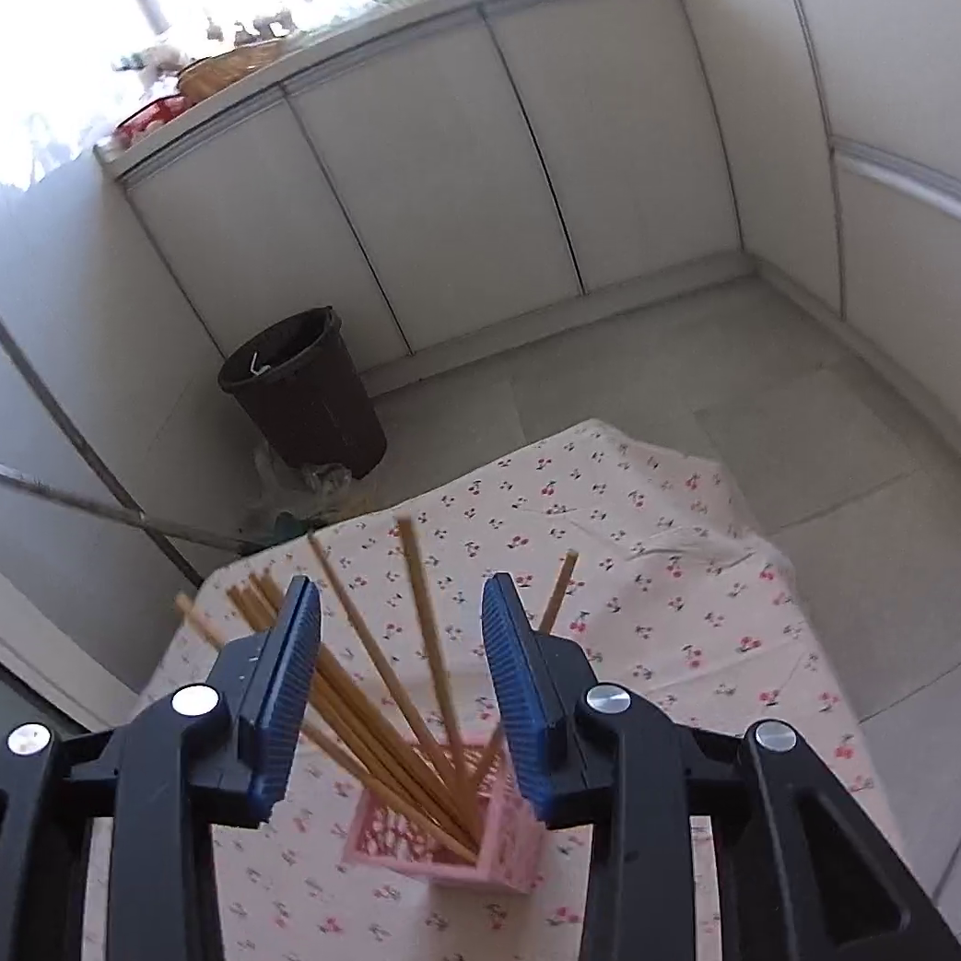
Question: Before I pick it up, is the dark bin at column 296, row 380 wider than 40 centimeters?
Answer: no

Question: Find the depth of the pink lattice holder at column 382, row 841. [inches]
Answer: approximately 9.7 inches

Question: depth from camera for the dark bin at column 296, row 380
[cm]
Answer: approximately 95.1 centimeters

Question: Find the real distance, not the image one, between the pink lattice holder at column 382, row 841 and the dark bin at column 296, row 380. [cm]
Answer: approximately 79.5 centimeters

